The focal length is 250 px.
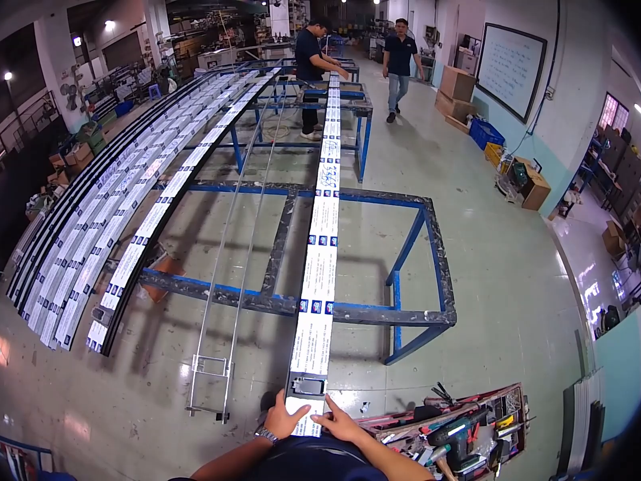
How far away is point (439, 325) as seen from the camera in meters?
0.743

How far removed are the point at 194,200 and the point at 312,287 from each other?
1830 millimetres

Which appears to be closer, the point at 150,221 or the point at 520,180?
the point at 150,221

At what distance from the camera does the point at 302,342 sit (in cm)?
63.5

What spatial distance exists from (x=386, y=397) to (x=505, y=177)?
282.9 cm

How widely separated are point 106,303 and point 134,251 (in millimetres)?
250

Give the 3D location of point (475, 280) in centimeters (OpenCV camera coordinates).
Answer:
(126.0, 33.1, 168.7)

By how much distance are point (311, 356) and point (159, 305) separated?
4.685 feet

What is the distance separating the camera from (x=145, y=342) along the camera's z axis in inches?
51.18

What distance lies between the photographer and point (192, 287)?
77.8 centimetres

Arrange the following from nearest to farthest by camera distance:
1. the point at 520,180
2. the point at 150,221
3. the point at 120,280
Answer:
the point at 120,280 < the point at 150,221 < the point at 520,180

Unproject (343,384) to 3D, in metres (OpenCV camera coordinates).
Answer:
(0.149, 0.843, 1.261)

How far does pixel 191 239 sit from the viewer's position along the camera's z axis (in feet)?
5.999

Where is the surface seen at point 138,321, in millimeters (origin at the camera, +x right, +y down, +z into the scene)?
(-1341, 622, 1387)

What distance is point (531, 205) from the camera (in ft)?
7.074

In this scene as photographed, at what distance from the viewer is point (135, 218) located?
1939mm

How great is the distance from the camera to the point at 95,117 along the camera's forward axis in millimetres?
2330

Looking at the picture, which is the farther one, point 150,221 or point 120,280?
point 150,221

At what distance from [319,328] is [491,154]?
11.577ft

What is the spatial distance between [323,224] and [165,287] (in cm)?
65.0

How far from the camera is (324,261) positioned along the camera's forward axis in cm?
80.7

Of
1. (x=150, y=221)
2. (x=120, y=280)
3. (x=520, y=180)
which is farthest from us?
(x=520, y=180)

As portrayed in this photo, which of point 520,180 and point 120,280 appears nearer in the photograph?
point 120,280
